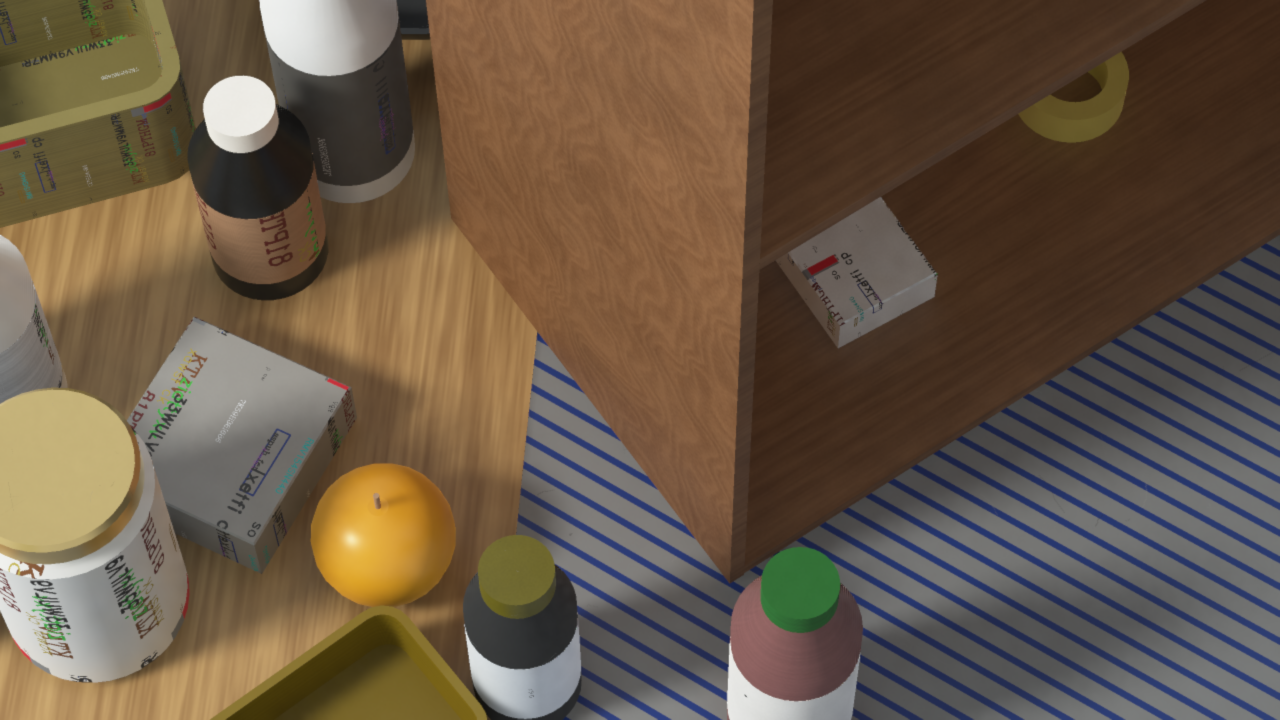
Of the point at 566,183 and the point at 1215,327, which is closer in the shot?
the point at 566,183

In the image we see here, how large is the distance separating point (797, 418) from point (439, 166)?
20.8 centimetres

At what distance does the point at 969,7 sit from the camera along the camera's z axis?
119.5 centimetres

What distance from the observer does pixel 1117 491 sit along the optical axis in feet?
4.587

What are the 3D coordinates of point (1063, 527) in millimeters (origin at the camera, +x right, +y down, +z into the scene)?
(182, 72, 1390)

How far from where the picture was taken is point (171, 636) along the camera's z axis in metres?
1.357

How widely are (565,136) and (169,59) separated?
0.260 meters

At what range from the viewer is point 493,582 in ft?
4.122

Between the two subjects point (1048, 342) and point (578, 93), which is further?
point (1048, 342)

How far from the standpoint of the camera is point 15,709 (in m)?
1.354

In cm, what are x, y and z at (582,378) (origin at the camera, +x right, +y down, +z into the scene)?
(-2.5, 0.8, 141.2)

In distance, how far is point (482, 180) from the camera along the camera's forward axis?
1383 millimetres

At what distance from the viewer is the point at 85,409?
50.11 inches

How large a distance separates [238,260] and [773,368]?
0.238 meters

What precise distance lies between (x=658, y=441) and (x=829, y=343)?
10.9 cm

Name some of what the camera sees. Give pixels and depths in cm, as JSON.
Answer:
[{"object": "bottle", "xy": [522, 633], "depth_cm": 127.0}, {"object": "box", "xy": [239, 440], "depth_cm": 137.8}]

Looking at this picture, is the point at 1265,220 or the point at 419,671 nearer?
the point at 419,671

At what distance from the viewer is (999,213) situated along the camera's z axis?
1455 millimetres
